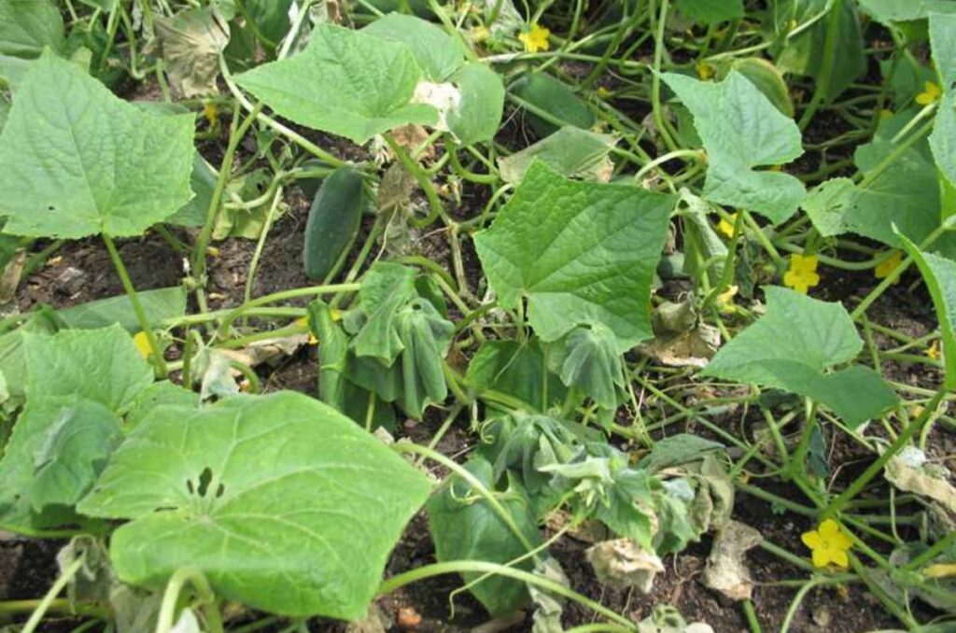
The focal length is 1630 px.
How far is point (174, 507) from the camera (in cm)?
99.4
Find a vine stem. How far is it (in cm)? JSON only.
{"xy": [136, 308], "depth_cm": 120.8}
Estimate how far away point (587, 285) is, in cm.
122.1
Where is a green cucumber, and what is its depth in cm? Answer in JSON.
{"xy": [331, 222], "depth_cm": 139.2}
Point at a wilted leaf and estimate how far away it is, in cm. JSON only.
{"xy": [192, 49], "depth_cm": 146.1}
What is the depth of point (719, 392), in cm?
134.3
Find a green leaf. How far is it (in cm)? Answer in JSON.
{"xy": [260, 504], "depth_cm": 97.4}
